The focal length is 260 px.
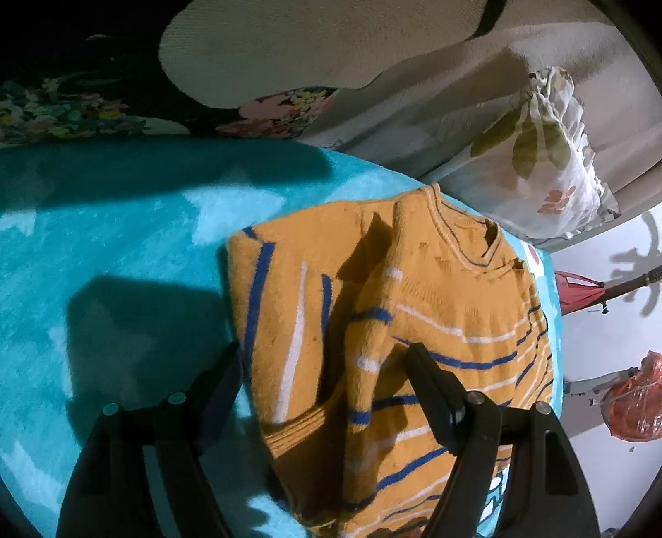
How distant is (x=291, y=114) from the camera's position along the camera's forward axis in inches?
5.04

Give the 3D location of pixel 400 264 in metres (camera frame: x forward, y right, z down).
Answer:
(0.119, 0.035, -0.006)

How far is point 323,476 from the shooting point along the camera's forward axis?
0.088m

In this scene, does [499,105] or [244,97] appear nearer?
[244,97]

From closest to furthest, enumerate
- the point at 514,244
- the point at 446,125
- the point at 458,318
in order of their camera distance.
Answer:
the point at 458,318, the point at 446,125, the point at 514,244

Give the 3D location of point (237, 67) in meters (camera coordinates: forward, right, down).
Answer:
(0.067, -0.034, -0.079)

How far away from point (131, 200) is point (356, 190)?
14.9cm

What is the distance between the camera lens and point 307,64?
0.254 ft

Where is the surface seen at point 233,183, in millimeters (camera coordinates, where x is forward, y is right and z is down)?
(133, -54, -54)

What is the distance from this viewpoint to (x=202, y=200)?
0.121m

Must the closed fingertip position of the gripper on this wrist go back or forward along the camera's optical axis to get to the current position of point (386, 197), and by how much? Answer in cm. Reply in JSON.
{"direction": "forward", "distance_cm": 6.5}

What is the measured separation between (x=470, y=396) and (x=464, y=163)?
0.795 ft

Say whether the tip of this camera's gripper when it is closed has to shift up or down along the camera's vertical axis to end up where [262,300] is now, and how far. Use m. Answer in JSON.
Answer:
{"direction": "up", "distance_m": 0.025}

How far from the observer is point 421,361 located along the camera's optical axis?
98 millimetres

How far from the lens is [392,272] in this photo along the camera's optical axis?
0.381 feet

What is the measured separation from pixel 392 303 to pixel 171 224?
11.4 cm

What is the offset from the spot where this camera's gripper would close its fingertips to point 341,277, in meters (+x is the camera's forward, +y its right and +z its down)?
(0.005, 0.007, -0.035)

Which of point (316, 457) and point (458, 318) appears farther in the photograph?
point (458, 318)

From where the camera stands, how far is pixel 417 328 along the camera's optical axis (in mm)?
137

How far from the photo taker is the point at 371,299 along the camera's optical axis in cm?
11.3

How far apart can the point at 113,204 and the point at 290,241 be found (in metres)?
0.100

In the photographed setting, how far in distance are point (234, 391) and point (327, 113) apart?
0.761 feet

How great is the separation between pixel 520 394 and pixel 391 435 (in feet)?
0.628

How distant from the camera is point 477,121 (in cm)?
17.9

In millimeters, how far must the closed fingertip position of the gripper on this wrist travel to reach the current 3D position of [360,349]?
34

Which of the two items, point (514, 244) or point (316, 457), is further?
point (514, 244)

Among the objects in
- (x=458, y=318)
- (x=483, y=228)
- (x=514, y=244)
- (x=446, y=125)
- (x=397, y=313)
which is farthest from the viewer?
(x=514, y=244)
